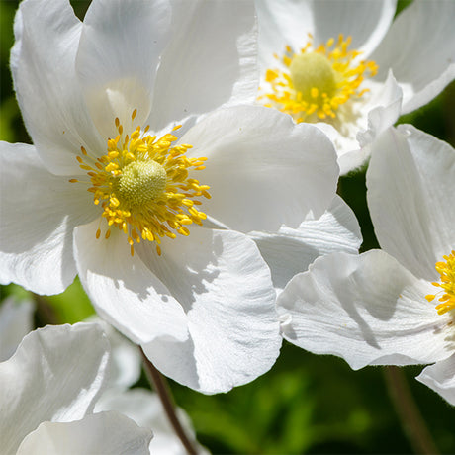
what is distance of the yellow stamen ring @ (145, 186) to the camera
It's 19.0 centimetres away.
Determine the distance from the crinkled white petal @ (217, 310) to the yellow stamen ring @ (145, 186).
About 2.1 centimetres apart.
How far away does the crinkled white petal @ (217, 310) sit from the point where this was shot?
I'd say 18.6 centimetres.
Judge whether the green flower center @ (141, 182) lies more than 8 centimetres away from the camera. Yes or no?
yes
